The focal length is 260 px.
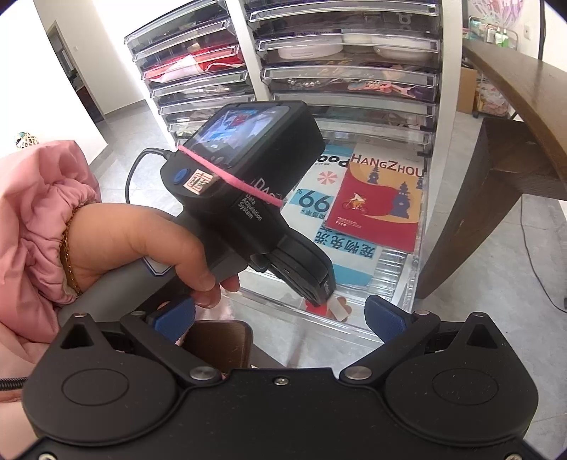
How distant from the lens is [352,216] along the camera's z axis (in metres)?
0.324

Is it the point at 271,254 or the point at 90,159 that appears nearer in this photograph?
the point at 271,254

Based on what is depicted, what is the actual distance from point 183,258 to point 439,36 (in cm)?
31.9

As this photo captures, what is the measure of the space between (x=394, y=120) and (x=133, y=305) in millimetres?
346

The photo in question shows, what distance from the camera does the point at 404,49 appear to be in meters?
0.221

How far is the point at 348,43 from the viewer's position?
0.239m

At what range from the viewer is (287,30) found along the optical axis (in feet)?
0.855

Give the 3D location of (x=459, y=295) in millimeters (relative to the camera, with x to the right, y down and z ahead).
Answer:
(600, 213, 715)

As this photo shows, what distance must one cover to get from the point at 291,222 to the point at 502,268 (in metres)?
0.899

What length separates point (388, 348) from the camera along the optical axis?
6.6 cm

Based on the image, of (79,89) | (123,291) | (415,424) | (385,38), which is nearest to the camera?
(415,424)

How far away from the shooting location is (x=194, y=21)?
279 millimetres

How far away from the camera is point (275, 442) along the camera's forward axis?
0.036 meters

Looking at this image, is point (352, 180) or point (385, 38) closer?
point (385, 38)

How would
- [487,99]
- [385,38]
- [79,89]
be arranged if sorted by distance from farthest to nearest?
[79,89] > [487,99] > [385,38]

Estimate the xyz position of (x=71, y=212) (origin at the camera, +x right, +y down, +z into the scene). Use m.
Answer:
(-0.109, -0.010, 0.105)

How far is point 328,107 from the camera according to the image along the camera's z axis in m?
0.335

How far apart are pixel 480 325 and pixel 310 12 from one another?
32.0cm

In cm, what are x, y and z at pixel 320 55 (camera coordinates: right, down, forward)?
(5.2, -22.4, 27.7)

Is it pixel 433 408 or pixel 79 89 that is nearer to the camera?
pixel 433 408

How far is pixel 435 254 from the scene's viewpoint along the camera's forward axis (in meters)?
0.552

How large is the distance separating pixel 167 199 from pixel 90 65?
3.059 meters

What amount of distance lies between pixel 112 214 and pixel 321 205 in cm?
27.7
